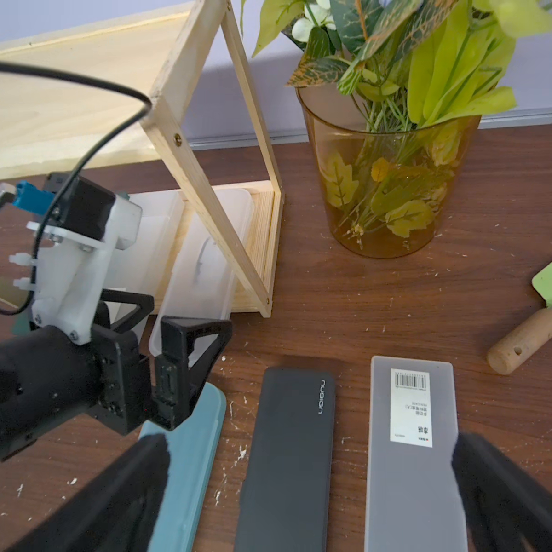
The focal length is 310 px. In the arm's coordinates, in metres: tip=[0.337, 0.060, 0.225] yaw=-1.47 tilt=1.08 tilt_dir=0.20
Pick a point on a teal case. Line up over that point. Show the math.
Teal case: at (193, 439)
Going straight down, the gripper lands at: (341, 487)
Gap right in the picture ≈ -0.135 m
Gap up in the picture ≈ 0.035 m
Picture right, in the arm's axes = (cos(yaw), sin(yaw)) = (cos(-1.47), sin(-1.47)) = (0.101, -0.995)
Picture up, in the arm's axes = (-sin(yaw), cos(yaw)) = (0.995, 0.101)
Move = gap right · picture right + gap up · picture up = -0.135 · (0.101, -0.995) + 0.035 · (0.995, 0.101) = (0.021, 0.138) m
Target = tip + move = (0.337, 0.060) + (0.021, 0.138) = (0.358, 0.198) m
Length of the move = √(0.021² + 0.138²) = 0.140 m
Lined up before the move (within 0.02 m)? 0.140 ≥ 0.02, so no
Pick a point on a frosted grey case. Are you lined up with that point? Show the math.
Frosted grey case: at (414, 503)
Going straight down, the gripper lands at: (341, 487)
Gap right in the picture ≈ 0.055 m
Gap up in the picture ≈ -0.010 m
Picture right, in the arm's axes = (cos(yaw), sin(yaw)) = (cos(-1.47), sin(-1.47)) = (0.101, -0.995)
Picture up, in the arm's axes = (-sin(yaw), cos(yaw)) = (0.995, 0.101)
Move = gap right · picture right + gap up · picture up = 0.055 · (0.101, -0.995) + (-0.010) · (0.995, 0.101) = (-0.004, -0.056) m
Target = tip + move = (0.337, 0.060) + (-0.004, -0.056) = (0.333, 0.004) m
Length of the move = √((-0.004)² + (-0.056)²) = 0.056 m
Lined up (within 0.02 m)? 0.056 ≥ 0.02, so no
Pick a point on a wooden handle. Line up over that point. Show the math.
Wooden handle: at (515, 347)
Going straight down, the gripper lands at: (341, 487)
Gap right in the picture ≈ 0.159 m
Gap up in the picture ≈ 0.094 m
Picture right, in the arm's axes = (cos(yaw), sin(yaw)) = (cos(-1.47), sin(-1.47)) = (0.101, -0.995)
Picture up, in the arm's axes = (-sin(yaw), cos(yaw)) = (0.995, 0.101)
Move = gap right · picture right + gap up · picture up = 0.159 · (0.101, -0.995) + 0.094 · (0.995, 0.101) = (0.110, -0.149) m
Target = tip + move = (0.337, 0.060) + (0.110, -0.149) = (0.447, -0.089) m
Length of the move = √(0.110² + (-0.149)²) = 0.185 m
Lined up before the move (within 0.02 m)? 0.185 ≥ 0.02, so no
